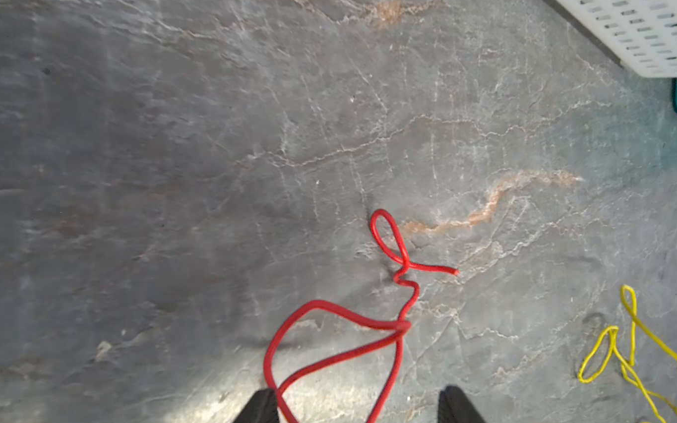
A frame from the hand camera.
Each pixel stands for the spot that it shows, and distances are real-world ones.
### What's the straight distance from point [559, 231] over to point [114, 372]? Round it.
That's roughly 26 centimetres.

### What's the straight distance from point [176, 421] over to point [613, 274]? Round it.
That's roughly 31 centimetres.

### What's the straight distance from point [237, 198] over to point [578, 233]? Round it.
That's roughly 24 centimetres.

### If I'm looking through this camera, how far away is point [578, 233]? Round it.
24 centimetres, roughly.

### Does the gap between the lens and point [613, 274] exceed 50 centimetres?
No

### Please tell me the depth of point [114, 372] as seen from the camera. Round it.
The camera is 11 centimetres from point [114, 372].

